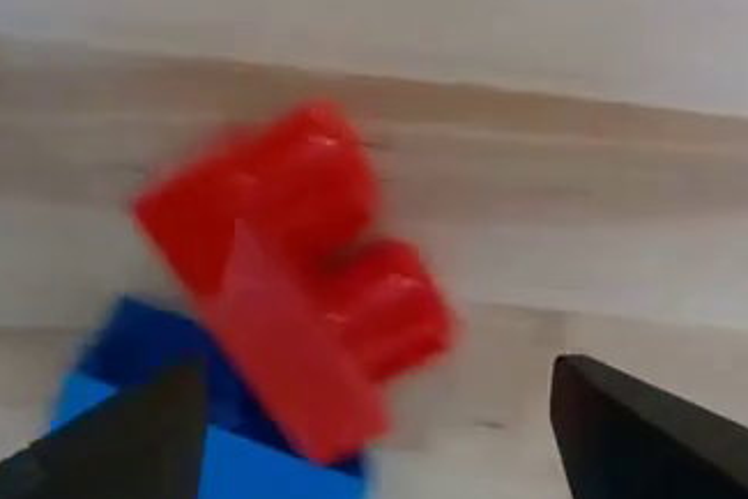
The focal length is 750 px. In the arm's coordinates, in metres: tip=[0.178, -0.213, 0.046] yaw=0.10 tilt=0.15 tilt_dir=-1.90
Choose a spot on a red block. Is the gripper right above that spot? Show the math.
Red block: pixel (325, 316)
Spot straight below the gripper: (381, 280)
Gap right in the picture ≈ -0.010 m
Gap up in the picture ≈ -0.004 m
Picture right, in the arm's axes = (cos(yaw), sin(yaw)) = (cos(0.10), sin(0.10)) = (0.995, 0.100)
Picture up, in the arm's axes = (-sin(yaw), cos(yaw)) = (-0.100, 0.995)
Move = gap right × picture right + gap up × picture up = -0.010 × (0.995, 0.100) + (-0.004) × (-0.100, 0.995) = (-0.010, -0.005) m
Goal = tip + move = (0.178, -0.213) + (-0.010, -0.005) = (0.168, -0.218) m
Distance to move = √((-0.010)² + (-0.005)²) = 0.011 m
Lined up (within 0.02 m)? 0.011 < 0.02, so yes
